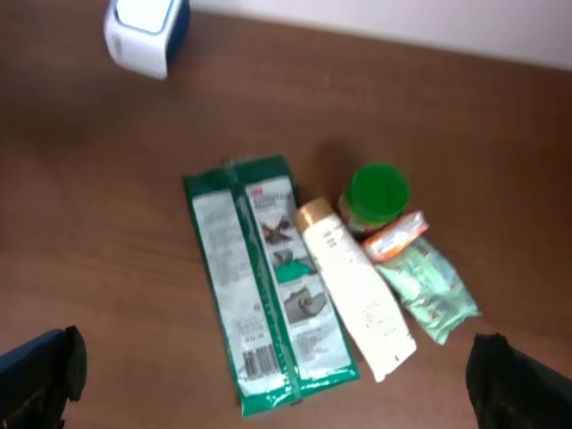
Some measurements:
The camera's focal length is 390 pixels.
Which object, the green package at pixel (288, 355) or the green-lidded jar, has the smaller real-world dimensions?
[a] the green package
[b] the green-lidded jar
b
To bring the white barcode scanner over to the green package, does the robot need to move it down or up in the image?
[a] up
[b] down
b
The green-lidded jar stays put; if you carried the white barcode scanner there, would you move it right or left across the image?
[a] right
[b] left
a
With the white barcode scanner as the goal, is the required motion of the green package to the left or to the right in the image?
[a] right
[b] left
b
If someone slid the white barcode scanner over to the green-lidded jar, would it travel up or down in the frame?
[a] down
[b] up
a
